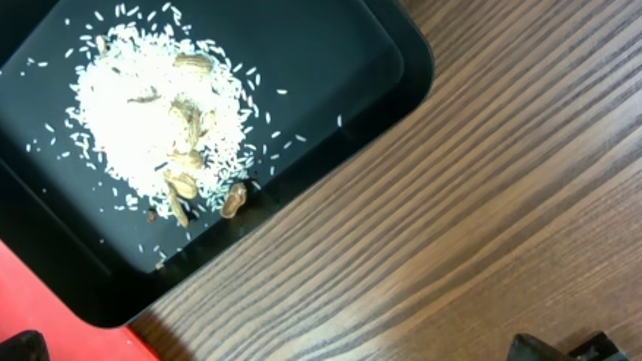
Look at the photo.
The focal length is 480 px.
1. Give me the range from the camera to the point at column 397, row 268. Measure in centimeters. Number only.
32
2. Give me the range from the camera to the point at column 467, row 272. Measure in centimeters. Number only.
32
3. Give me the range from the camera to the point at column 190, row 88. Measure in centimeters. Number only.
28
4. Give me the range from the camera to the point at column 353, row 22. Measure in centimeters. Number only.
27
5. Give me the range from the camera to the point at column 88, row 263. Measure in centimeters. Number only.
32
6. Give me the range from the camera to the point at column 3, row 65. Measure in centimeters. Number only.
28
